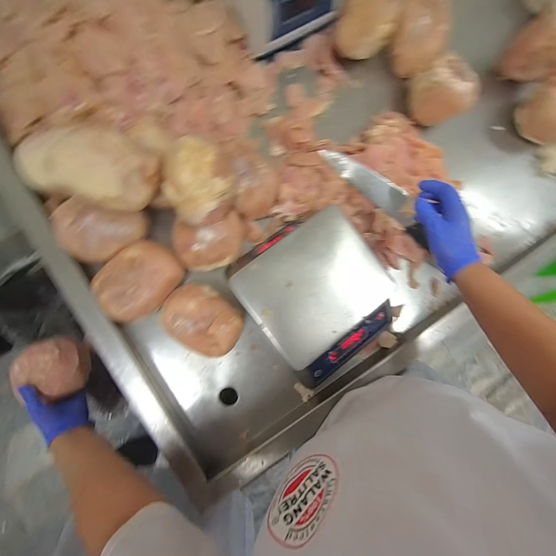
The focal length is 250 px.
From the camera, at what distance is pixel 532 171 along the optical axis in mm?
624

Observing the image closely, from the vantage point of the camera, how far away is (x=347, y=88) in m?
0.587

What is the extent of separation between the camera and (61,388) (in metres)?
0.476

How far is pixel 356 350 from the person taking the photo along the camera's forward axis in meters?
0.483

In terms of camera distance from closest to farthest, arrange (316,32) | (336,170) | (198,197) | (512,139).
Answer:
(198,197) → (336,170) → (316,32) → (512,139)

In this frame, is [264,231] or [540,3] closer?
[264,231]

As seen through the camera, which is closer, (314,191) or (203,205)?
(203,205)

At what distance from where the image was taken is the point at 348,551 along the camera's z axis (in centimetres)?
18.0

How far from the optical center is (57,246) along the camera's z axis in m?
0.405

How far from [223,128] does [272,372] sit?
1.654ft

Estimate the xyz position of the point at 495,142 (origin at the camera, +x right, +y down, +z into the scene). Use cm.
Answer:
(54.7, -34.1, 63.7)

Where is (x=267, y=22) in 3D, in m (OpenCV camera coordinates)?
(-0.021, -0.493, 0.482)

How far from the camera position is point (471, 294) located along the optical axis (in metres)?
0.370

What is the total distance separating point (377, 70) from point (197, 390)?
94.8cm

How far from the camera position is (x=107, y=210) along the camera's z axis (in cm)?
39.4

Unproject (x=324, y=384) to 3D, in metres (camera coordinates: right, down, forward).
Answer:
(0.092, 0.211, 0.500)

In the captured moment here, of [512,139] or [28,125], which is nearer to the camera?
[28,125]

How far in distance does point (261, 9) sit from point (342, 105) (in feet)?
0.803

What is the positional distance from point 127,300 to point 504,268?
77.3cm

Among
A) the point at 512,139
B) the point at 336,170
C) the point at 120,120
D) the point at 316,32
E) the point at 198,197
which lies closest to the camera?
the point at 198,197

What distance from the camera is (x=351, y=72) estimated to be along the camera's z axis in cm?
57.9

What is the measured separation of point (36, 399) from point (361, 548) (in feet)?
1.929

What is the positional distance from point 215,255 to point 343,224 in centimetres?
23.1
